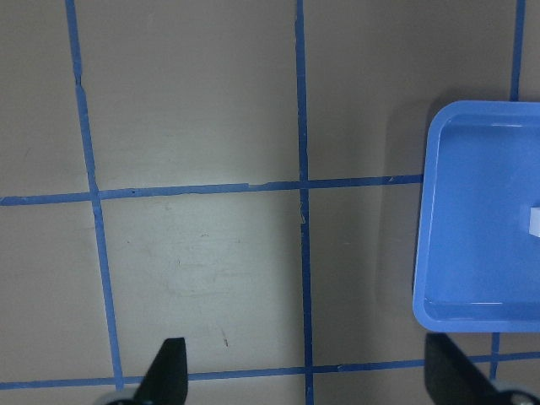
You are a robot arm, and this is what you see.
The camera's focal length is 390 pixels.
**what depth is the spot at x=365, y=81 at
I need it in meters.**
0.432

**Estimate depth: the spot at x=89, y=364. I need it in meters.**
0.489

**Please tell me the depth of the spot at x=375, y=343 as seen from the camera. I need it in meters.**
0.494

**From where this photo was taken, how far away is the spot at x=211, y=143 (meters)?**
0.441

**need distance the spot at x=182, y=334 to the spot at x=211, y=143
I need it in meters.**
0.239

**For this image, determine the depth of the spot at x=172, y=121. I need it in meters.**
0.435

**does the camera sit more than 0.2 m from the spot at x=182, y=334**
yes

